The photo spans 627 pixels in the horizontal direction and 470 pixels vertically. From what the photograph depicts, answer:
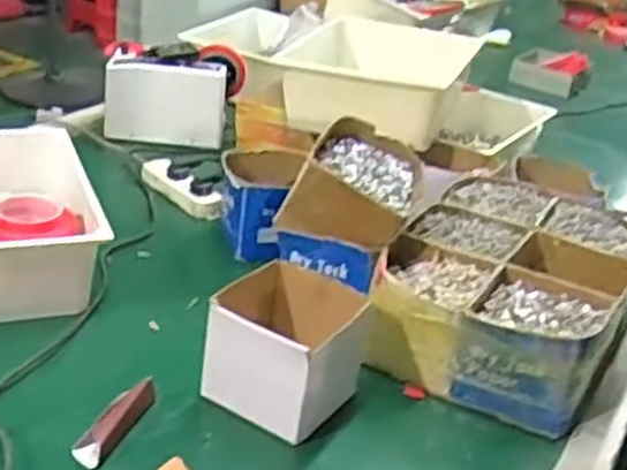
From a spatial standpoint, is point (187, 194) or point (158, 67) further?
point (158, 67)

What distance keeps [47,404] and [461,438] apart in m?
0.455

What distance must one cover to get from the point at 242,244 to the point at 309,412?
0.390 metres

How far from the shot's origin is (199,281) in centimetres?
115.0

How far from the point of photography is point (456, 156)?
1.419 metres

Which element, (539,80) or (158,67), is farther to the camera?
(539,80)

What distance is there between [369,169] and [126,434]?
1.485ft

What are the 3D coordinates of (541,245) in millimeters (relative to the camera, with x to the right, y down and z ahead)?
(299, 14, 1140)

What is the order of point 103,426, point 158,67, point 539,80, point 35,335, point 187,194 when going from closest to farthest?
point 103,426 → point 35,335 → point 187,194 → point 158,67 → point 539,80

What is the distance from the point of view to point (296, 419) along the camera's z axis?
0.845 meters

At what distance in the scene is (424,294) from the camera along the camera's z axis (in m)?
0.972

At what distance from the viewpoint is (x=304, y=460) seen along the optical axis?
0.865m

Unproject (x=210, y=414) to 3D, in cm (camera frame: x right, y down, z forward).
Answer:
(-10.9, 19.0, 90.7)

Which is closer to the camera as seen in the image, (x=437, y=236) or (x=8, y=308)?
(x=8, y=308)

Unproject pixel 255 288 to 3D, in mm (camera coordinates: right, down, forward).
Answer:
(-67, 62, 991)

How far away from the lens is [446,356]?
0.953 m

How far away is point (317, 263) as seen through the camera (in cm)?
105.6

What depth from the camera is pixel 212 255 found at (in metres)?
1.231

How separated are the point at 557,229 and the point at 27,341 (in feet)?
2.270

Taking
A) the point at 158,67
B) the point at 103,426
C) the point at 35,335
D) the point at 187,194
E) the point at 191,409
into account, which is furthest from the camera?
the point at 158,67

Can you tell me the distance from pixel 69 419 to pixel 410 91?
0.713 m

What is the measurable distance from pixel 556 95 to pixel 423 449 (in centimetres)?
140.2

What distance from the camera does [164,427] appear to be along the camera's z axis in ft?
2.863
